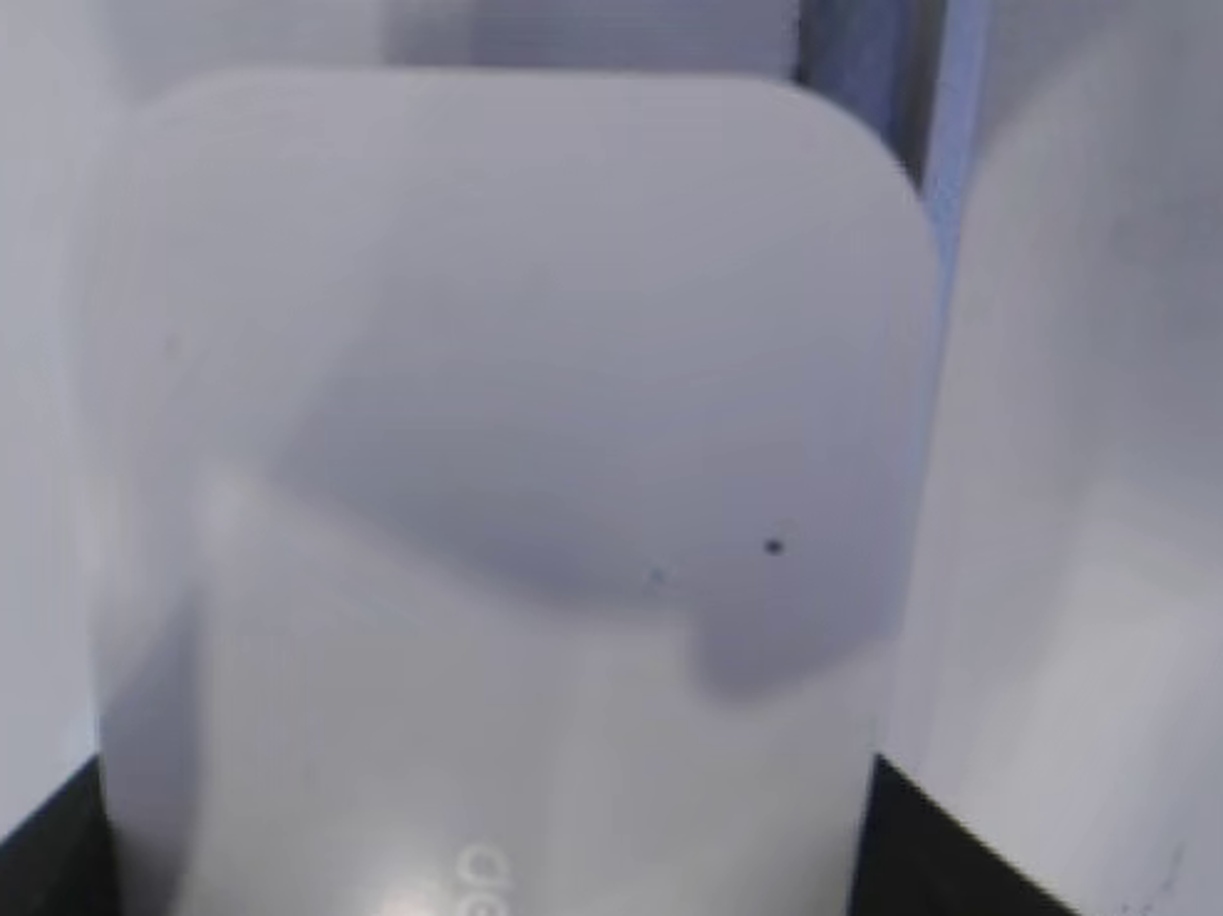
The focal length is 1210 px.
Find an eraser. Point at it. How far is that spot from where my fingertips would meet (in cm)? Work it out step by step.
Where the fingertips would meet: at (477, 805), depth ≈ 12.1 cm
Eraser: at (509, 624), depth ≈ 8.9 cm
Forward = object depth − fingertip depth = 8.9 − 12.1 = -3.2 cm
Right of the fingertips ≈ 0.3 cm
Down from the fingertips ≈ -2.0 cm
Distance = √(forward² + right² + down²) = √((-3.2)² + 0.3² + (-2.0)²) = 3.8 cm
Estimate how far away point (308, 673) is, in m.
0.091
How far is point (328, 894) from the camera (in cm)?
9.7
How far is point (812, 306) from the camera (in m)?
0.084
